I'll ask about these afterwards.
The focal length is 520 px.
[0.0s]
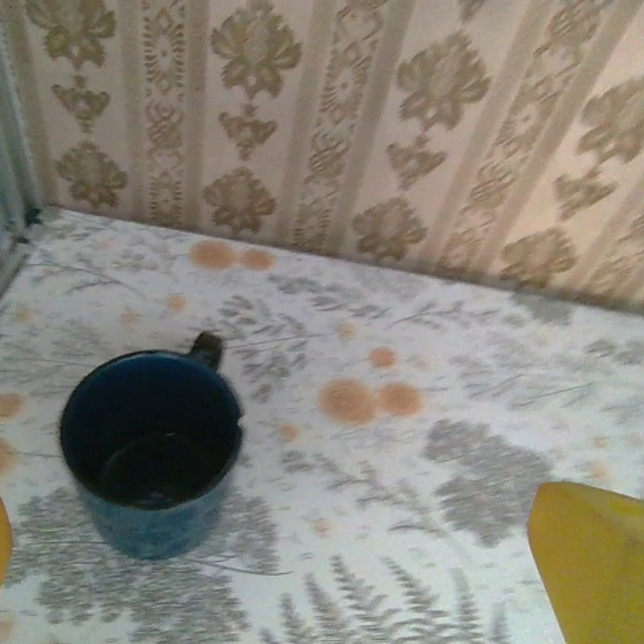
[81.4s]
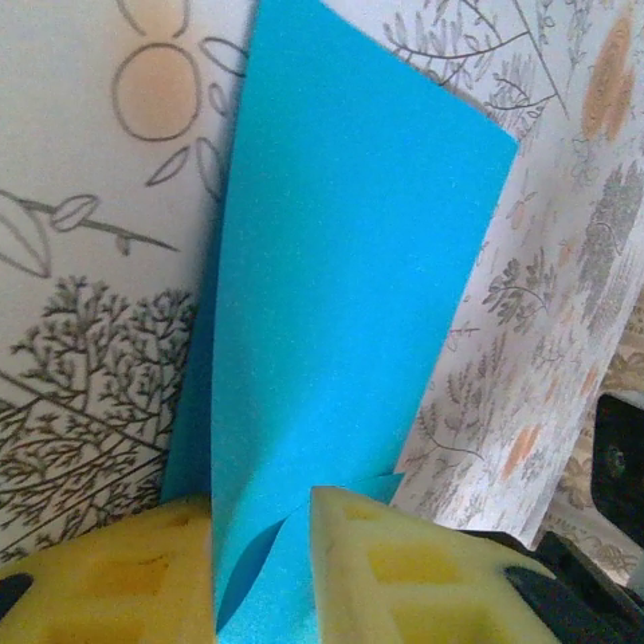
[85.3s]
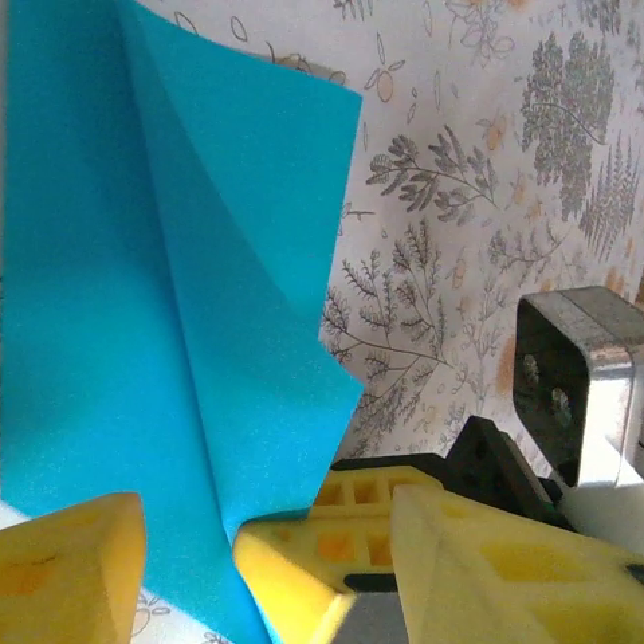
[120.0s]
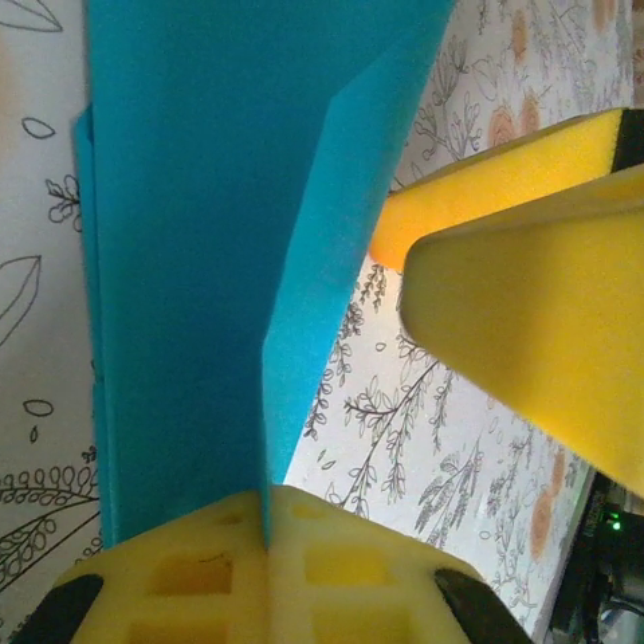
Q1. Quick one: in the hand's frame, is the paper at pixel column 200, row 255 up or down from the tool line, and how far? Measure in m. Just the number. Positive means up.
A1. 0.046

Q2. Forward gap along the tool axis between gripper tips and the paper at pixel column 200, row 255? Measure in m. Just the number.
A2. 0.007

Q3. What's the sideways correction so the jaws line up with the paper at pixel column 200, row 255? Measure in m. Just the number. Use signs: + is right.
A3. -0.011

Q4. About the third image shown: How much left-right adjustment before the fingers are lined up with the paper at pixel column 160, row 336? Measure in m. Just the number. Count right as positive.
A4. -0.025

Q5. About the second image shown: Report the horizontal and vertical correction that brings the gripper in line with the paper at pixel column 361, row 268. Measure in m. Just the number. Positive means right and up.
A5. (0.019, 0.035)

